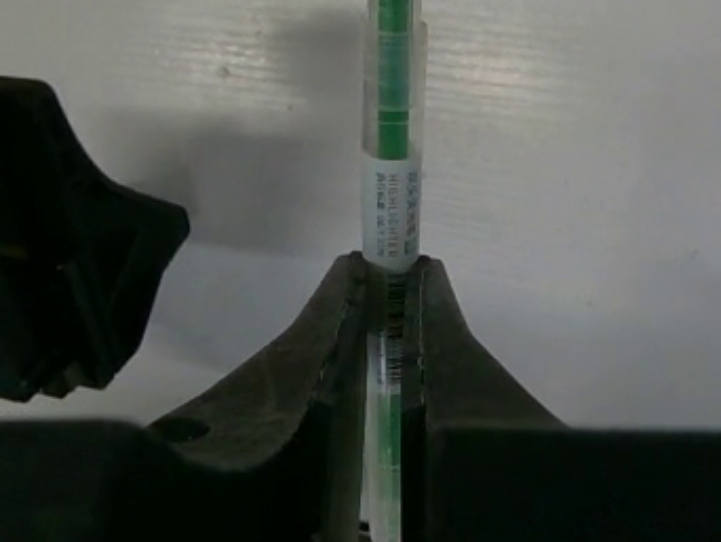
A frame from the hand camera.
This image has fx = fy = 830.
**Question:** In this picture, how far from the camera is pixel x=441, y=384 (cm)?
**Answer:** It's roughly 8.9 cm from the lens.

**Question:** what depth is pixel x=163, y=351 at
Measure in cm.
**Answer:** Estimated at 35.8 cm.

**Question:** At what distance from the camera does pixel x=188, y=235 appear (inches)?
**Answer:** I'd estimate 13.6 in.

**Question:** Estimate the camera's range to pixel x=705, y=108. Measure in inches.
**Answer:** That's 10.5 in.

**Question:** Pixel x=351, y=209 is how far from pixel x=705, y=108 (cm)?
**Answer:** Roughly 13.4 cm.

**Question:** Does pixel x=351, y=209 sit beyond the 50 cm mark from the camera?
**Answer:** No.

